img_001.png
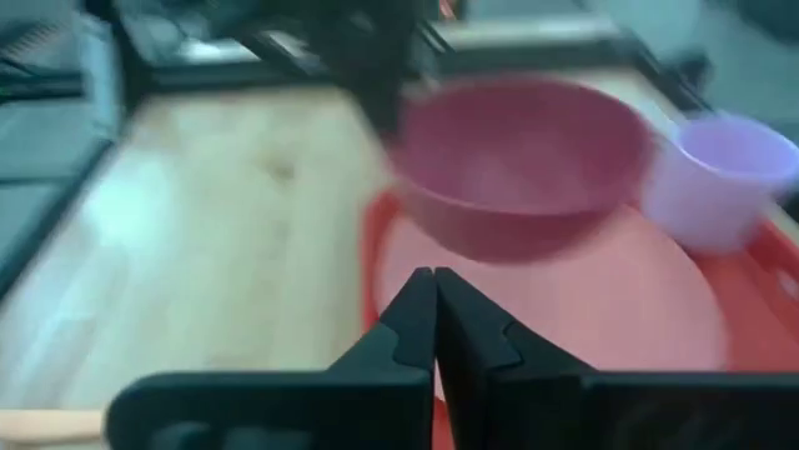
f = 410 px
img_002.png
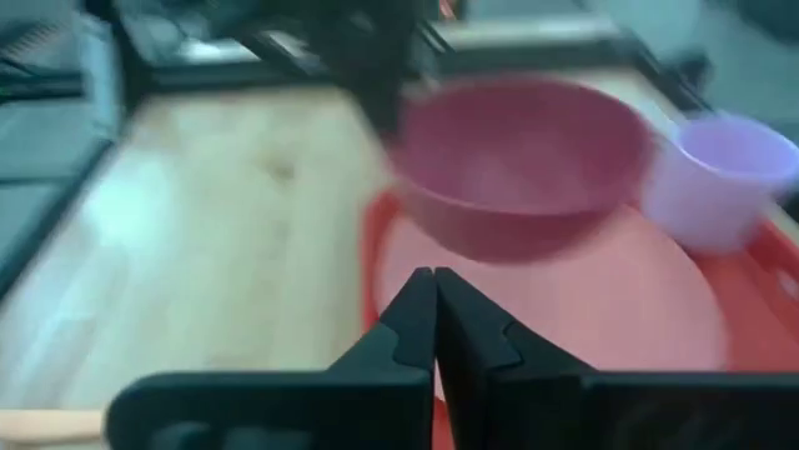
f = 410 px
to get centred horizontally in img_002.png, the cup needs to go left.
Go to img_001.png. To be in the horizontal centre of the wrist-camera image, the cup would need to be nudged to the left.
